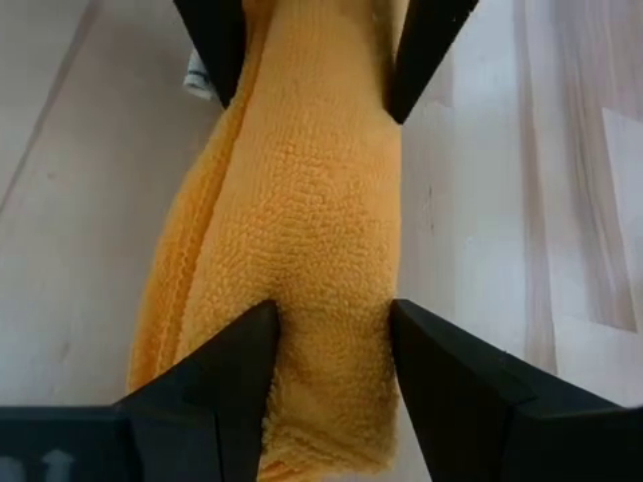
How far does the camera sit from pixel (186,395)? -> About 0.059m.
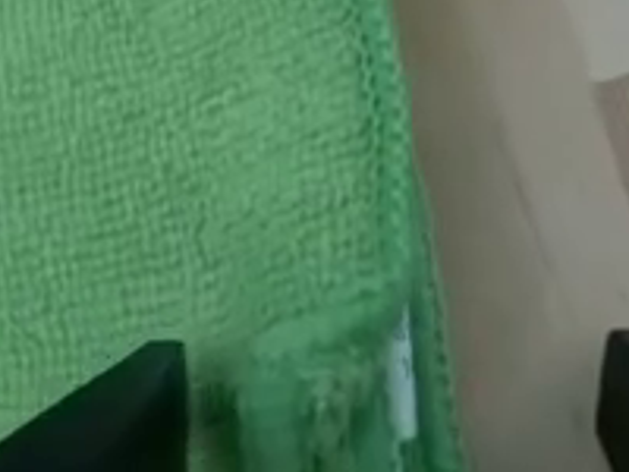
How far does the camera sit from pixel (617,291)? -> About 0.107m.
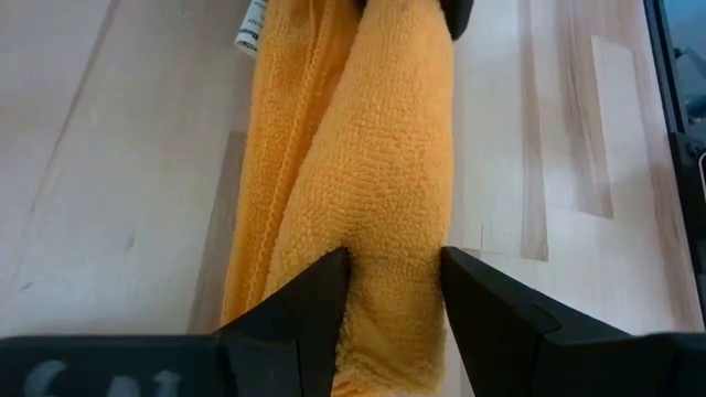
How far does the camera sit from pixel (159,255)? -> About 0.107m.
